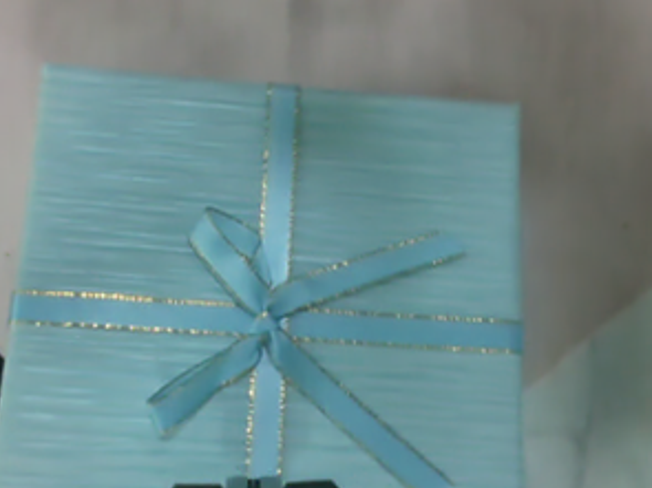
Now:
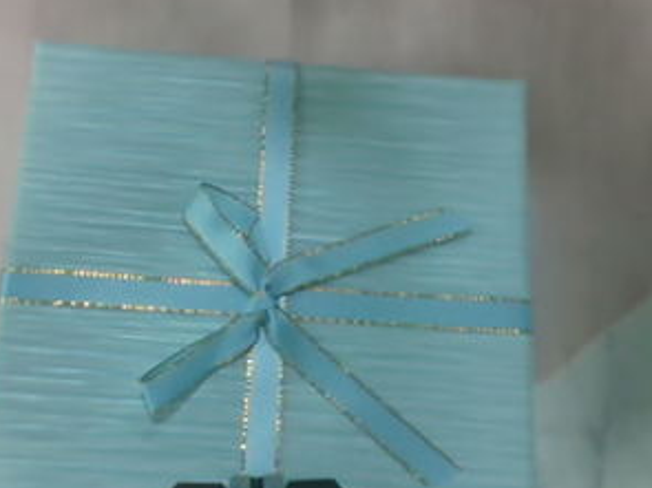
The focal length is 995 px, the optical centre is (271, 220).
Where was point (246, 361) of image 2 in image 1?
[249, 380]
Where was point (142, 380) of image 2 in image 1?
[151, 401]
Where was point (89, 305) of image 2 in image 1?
[98, 326]
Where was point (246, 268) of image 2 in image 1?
[249, 290]
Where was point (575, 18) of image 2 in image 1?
[567, 30]
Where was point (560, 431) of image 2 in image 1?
[545, 432]
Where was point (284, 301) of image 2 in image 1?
[285, 322]
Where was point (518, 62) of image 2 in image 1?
[510, 74]
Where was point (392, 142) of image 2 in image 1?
[390, 166]
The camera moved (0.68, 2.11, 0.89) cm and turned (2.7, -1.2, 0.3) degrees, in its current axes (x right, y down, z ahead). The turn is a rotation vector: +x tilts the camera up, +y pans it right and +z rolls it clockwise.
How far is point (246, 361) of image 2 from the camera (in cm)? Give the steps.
Match in image 1: (249, 380)
Lens distortion: small
Corrected for the turn = (249, 380) rotated by (-2.7, 1.2, -0.3) degrees = (271, 429)
Shift in y = 429 − 361 = 68 px
Pixels from centre = 429 − 220 = 209 px
Depth = (focal length × move down − pixels from centre × move ahead) / shift = (995 × 2.11 − 209 × 0.89) / 68 = (2099.45 − 186.01) / 68 = 1913.44 / 68 = 28.1 cm
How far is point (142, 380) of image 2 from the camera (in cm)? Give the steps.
Match in image 1: (151, 401)
Lens distortion: small
Corrected for the turn = (151, 401) rotated by (-2.7, 1.2, -0.3) degrees = (172, 450)
Shift in y = 450 − 380 = 70 px
Pixels from centre = 450 − 220 = 230 px
Depth = (focal length × move down − pixels from centre × move ahead) / shift = (995 × 2.11 − 230 × 0.89) / 70 = (2099.45 − 204.7) / 70 = 1894.75 / 70 = 27.1 cm
